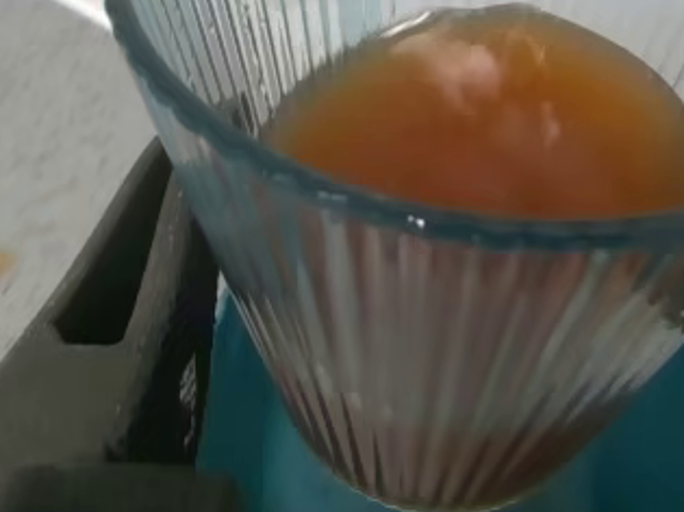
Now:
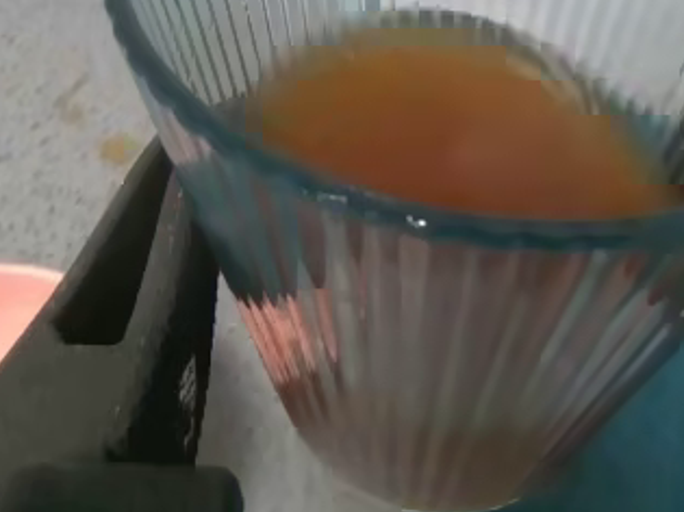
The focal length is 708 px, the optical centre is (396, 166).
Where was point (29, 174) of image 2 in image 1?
out of view
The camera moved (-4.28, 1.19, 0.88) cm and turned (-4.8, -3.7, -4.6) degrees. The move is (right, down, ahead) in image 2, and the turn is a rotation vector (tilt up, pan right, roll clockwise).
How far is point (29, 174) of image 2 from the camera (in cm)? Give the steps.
Same point in image 1: out of view, so can't triangulate
Depth ≈ 36.2 cm
